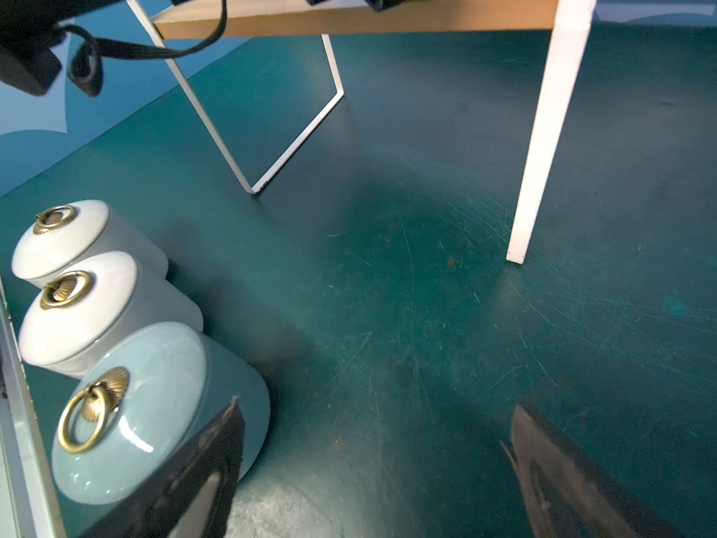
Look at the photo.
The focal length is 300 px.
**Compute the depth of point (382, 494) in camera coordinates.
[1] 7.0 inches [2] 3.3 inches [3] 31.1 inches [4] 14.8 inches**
1

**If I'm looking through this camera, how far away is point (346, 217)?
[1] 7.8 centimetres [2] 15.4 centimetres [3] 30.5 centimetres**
3

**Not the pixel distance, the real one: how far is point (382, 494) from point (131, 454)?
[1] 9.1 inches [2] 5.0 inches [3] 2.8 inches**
2

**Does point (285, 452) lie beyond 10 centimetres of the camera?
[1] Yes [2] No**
1

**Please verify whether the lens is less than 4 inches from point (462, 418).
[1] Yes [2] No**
2

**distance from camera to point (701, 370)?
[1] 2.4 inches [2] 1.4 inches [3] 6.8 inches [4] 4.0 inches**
3

